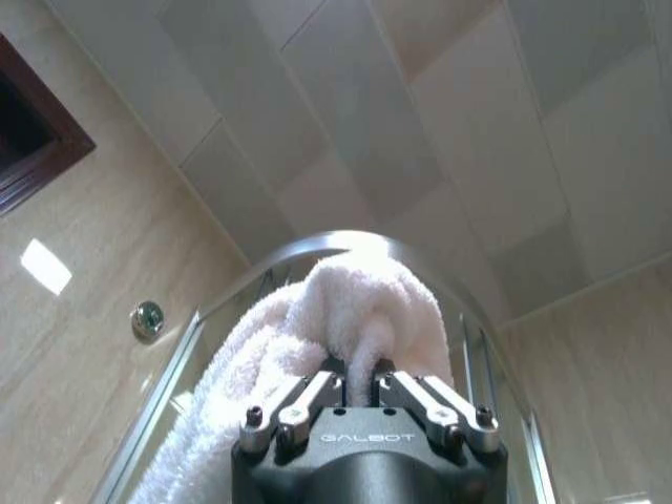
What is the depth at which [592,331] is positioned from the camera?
3.814 ft

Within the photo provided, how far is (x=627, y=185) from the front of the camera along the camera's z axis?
109.3 centimetres

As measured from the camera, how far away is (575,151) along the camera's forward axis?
1079 millimetres

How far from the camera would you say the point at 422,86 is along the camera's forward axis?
1082 mm

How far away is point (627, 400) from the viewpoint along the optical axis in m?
0.990

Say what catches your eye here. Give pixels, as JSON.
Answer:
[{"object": "towel", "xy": [362, 303]}]

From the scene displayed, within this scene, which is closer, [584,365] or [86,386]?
[86,386]

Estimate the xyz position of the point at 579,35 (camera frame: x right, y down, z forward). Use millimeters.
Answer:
(674, -467, 955)

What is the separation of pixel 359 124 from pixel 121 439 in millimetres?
1010

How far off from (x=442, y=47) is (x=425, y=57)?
0.052 metres

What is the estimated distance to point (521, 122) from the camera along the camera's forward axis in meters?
1.073

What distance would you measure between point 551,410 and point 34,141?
5.707 ft

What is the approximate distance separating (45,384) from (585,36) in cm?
158.8

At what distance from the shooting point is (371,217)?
1304mm

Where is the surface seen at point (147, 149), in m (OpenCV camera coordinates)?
(-0.734, -0.307, 1.302)

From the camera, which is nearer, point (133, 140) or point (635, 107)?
point (635, 107)

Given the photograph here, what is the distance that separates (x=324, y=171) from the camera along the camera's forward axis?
1264 mm
